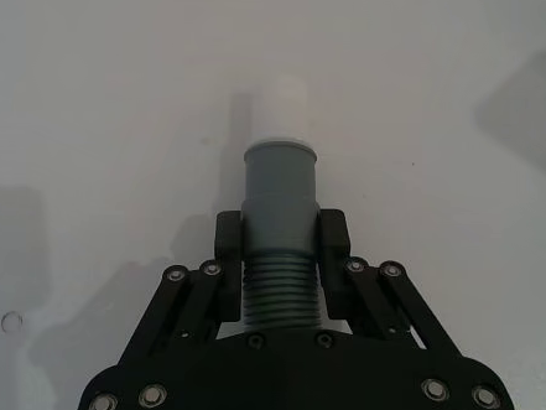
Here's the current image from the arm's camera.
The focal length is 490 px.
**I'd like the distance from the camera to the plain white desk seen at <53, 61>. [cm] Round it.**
19 cm

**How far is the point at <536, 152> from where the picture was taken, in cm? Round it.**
19 cm

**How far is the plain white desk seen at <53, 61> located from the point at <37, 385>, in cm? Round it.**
12 cm

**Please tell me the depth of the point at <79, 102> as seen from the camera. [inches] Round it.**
7 in

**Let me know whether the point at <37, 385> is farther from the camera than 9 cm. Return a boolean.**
true

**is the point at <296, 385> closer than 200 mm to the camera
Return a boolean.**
true

